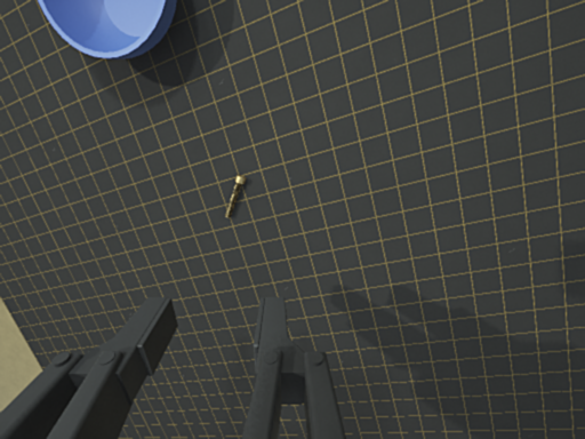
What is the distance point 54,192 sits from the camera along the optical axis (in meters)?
0.239

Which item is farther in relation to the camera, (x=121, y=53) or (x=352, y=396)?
(x=352, y=396)

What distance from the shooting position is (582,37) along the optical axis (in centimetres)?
14.4

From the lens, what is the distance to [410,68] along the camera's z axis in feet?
0.534

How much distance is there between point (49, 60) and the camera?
0.675ft

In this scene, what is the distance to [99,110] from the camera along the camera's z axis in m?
0.209

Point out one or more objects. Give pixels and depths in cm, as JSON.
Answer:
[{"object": "bolt", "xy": [237, 189], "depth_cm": 19.9}]

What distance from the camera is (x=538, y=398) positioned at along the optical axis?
205mm

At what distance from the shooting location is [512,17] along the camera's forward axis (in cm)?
14.8

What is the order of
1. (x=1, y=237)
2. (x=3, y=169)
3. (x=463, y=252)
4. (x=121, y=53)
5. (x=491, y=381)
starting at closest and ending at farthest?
1. (x=121, y=53)
2. (x=463, y=252)
3. (x=491, y=381)
4. (x=3, y=169)
5. (x=1, y=237)

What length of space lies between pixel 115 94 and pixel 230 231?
142mm

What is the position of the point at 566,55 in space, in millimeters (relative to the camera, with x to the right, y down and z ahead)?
(159, -95, 148)

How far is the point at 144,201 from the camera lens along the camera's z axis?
22.4 centimetres

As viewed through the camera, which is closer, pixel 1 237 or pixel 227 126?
pixel 227 126

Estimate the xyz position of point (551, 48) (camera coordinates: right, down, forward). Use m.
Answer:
(0.151, -0.100, 0.148)

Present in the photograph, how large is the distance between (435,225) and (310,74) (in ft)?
0.457

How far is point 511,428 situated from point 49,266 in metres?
0.461

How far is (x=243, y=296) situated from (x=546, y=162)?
243 mm
